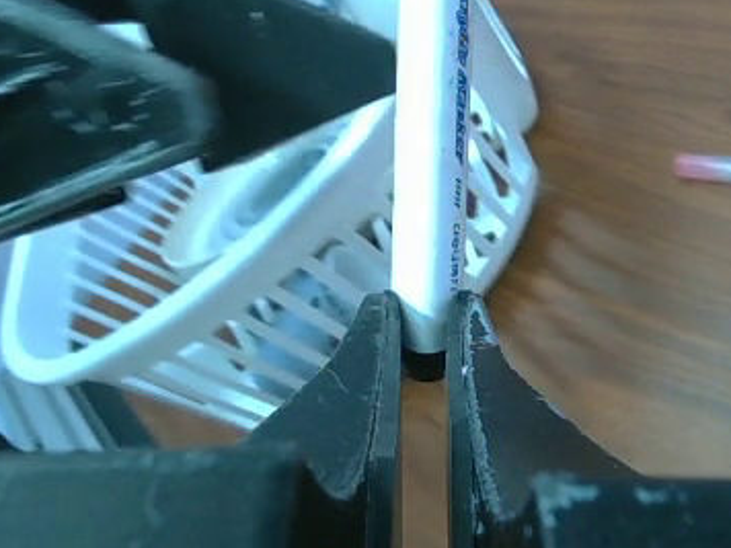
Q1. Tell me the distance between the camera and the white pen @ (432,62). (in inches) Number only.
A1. 5.3

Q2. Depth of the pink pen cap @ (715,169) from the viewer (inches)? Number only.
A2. 15.9

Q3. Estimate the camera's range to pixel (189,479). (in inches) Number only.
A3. 1.4

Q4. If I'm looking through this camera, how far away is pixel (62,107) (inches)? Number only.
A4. 6.2

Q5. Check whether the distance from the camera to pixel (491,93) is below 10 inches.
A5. No

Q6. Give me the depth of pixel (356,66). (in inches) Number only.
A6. 8.0

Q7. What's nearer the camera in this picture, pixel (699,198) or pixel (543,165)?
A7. pixel (699,198)

